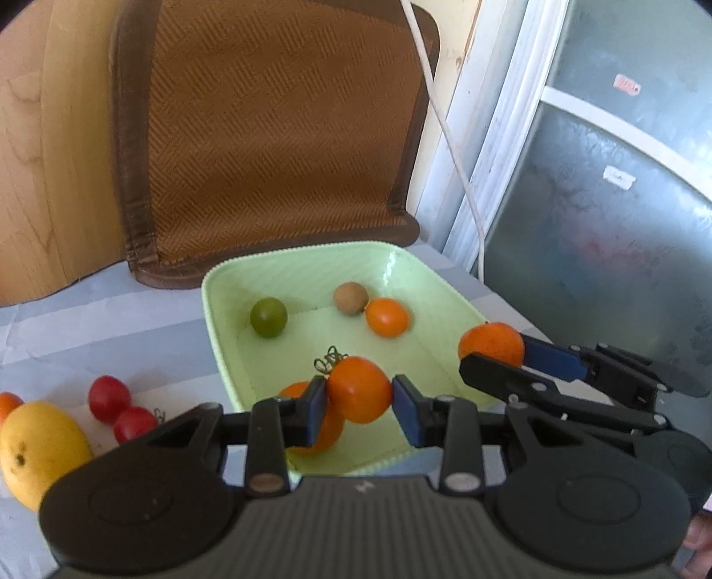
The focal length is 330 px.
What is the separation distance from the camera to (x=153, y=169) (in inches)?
9.98

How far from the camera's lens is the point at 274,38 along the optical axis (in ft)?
0.74

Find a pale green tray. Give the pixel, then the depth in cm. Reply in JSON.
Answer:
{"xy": [223, 356], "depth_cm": 15.8}

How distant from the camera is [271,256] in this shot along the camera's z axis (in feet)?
0.79

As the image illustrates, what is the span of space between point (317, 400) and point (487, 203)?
1.357 ft

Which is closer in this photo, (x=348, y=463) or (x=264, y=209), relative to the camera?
(x=348, y=463)

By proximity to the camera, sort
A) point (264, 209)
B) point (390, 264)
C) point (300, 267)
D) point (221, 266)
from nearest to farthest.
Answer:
point (221, 266) < point (300, 267) < point (390, 264) < point (264, 209)

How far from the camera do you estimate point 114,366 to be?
0.621 feet

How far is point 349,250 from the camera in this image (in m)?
0.28

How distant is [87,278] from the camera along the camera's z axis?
10.09 inches

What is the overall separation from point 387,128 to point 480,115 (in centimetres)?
14.2

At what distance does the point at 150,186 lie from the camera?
0.26 m

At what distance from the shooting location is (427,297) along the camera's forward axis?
267mm

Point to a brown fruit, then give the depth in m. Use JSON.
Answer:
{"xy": [350, 299], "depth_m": 0.267}

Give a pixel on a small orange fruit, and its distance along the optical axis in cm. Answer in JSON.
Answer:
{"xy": [386, 317], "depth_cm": 25.4}

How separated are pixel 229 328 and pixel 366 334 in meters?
0.11

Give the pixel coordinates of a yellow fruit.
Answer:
[40,452]

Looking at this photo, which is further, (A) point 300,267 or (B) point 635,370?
(A) point 300,267

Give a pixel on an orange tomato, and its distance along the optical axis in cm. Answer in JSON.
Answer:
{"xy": [358, 392], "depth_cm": 13.3}

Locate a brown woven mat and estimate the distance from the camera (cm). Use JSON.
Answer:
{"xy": [276, 134], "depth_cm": 30.7}

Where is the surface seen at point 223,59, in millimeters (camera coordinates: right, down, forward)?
(-128, -223, 217)

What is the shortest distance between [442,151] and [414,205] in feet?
0.33

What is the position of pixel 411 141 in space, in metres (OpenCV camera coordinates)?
(0.065, -0.232, 0.423)
